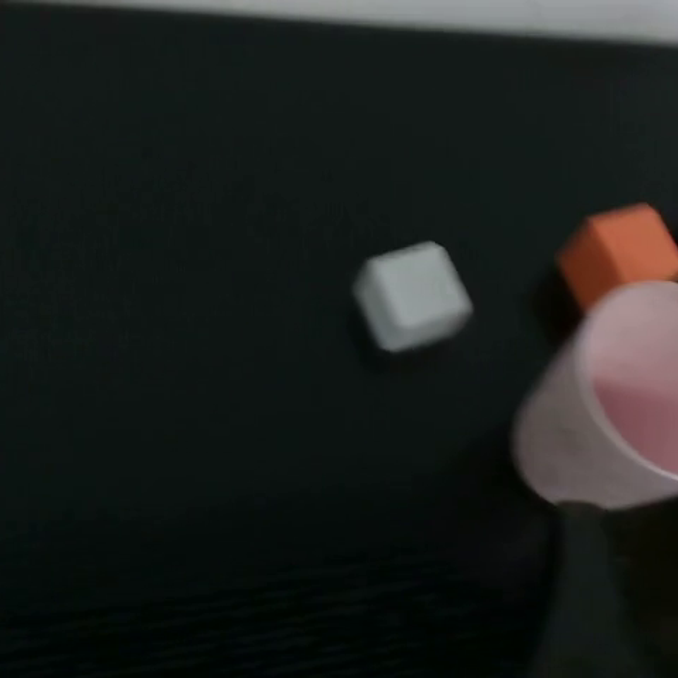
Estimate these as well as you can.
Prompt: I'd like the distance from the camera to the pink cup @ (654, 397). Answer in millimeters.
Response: 348 mm

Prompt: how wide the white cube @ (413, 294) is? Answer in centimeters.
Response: 4.8 cm

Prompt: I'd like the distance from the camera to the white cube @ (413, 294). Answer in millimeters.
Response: 371 mm

